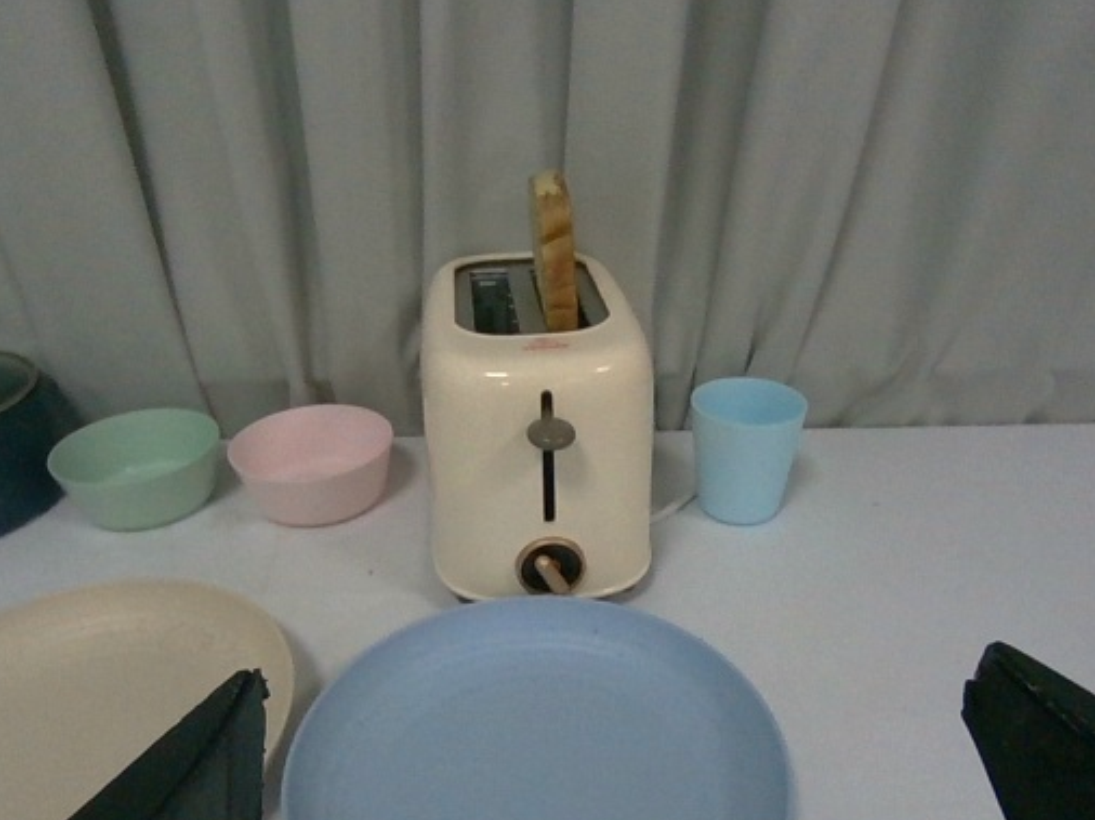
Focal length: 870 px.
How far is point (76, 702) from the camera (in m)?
0.459
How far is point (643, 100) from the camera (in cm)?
54.6
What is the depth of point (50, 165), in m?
0.578
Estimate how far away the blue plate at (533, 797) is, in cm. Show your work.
True span: about 22.3 cm
Opposite edges: (282, 794), (790, 794)
Span in pixels = 790 - 282 = 508 px
Distance from the camera = focal length * true span / span in pixels = 870 * 22.3 / 508 = 38.2 cm
